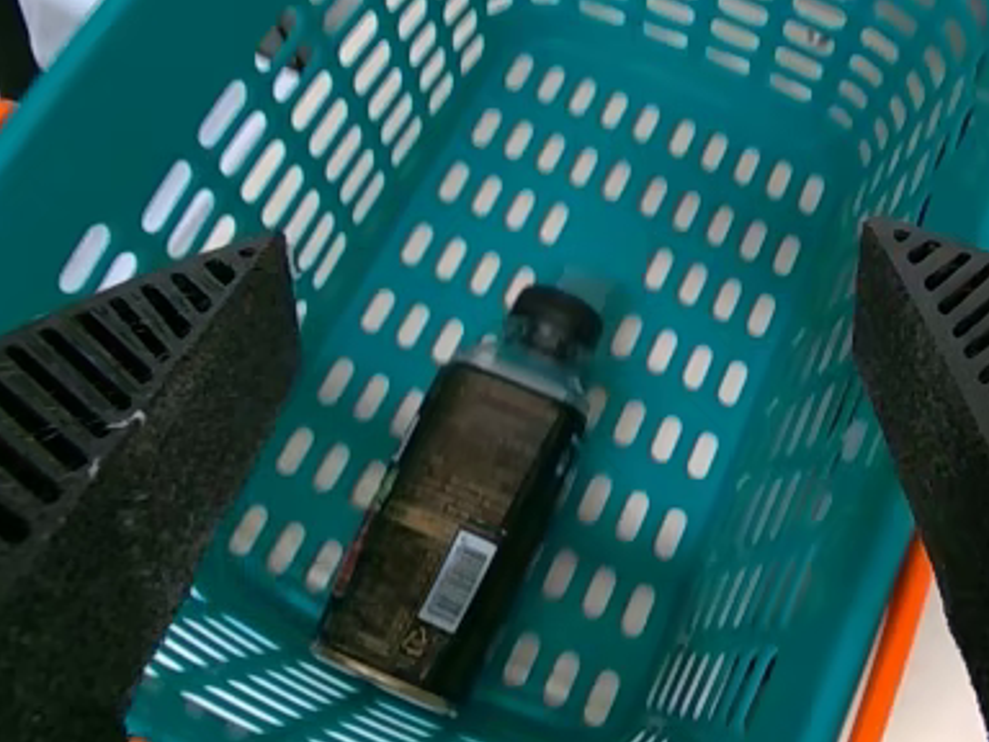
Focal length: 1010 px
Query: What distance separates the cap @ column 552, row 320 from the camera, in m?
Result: 0.408
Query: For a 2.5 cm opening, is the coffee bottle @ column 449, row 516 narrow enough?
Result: No.
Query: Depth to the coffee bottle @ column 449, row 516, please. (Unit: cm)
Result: 36.0
